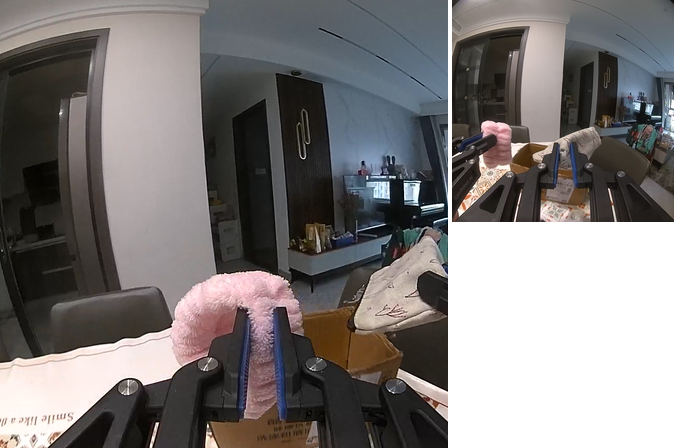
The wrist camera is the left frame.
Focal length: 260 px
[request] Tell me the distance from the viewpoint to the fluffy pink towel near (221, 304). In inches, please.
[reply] 4.5
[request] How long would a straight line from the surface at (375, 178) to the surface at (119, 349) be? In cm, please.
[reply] 343.7
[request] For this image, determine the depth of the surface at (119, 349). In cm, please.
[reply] 55.6
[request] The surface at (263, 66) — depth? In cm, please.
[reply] 233.2
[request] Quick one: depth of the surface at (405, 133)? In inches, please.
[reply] 132.0
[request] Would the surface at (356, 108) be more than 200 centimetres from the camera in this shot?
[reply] Yes.
